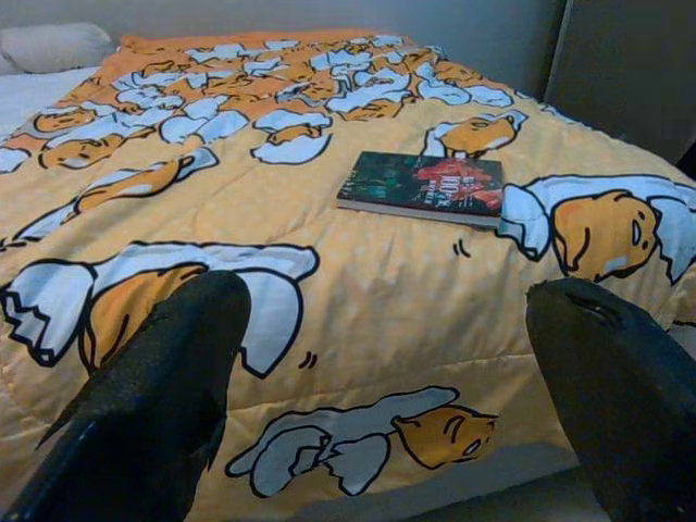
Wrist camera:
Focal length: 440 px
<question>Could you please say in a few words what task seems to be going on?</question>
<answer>Reaching to pick up a book</answer>
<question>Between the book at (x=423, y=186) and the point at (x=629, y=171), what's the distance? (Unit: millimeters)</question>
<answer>I'd say 293 millimetres.</answer>
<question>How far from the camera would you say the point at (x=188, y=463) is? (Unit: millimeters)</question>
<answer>Approximately 70 millimetres.</answer>
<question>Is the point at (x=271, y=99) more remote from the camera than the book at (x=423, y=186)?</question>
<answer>yes</answer>
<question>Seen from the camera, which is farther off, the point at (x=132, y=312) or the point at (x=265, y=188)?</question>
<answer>My answer is the point at (x=265, y=188).</answer>
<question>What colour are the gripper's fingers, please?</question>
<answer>The gripper's fingers are black.</answer>
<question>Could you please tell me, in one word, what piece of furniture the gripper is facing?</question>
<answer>Bed</answer>
